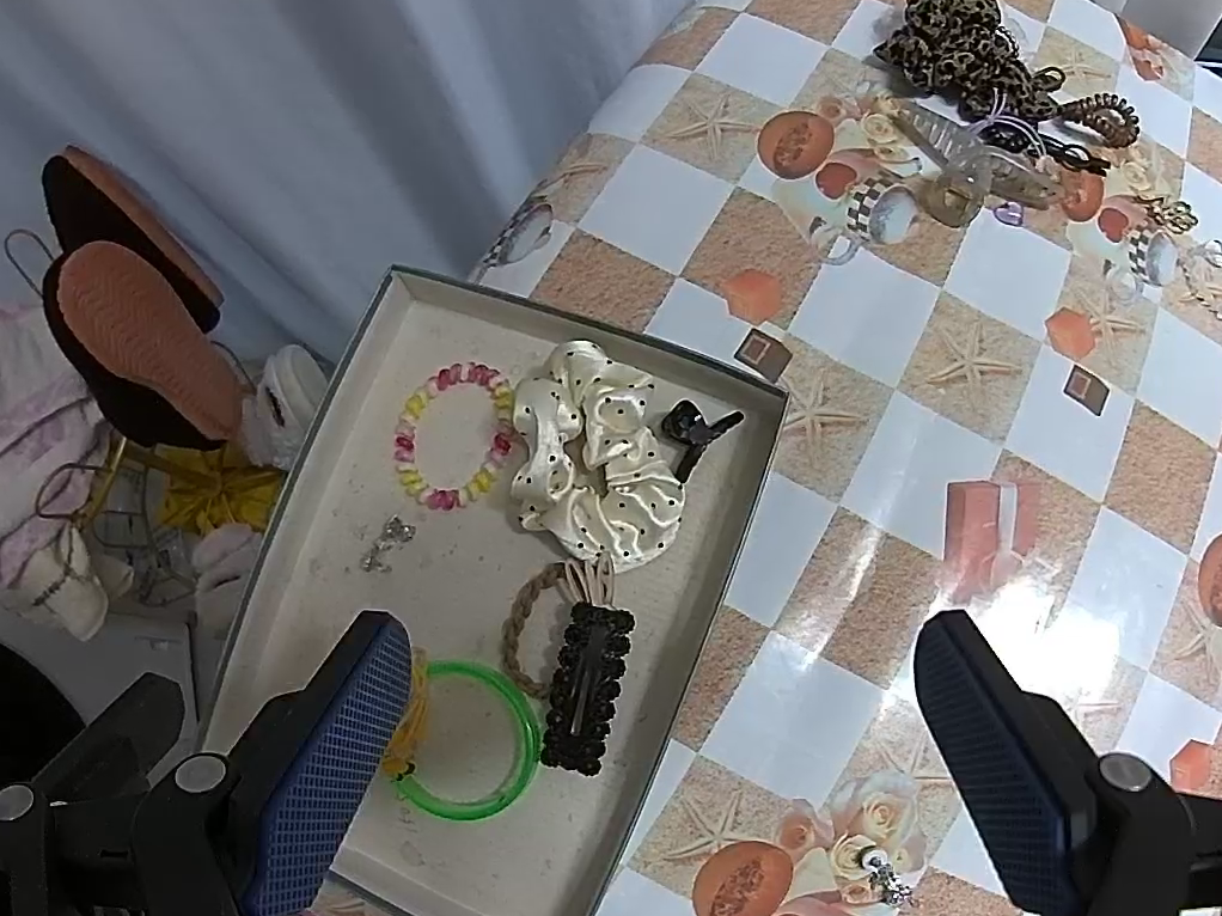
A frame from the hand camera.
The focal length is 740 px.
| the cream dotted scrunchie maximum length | 10.4 cm |
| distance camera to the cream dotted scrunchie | 32.5 cm |
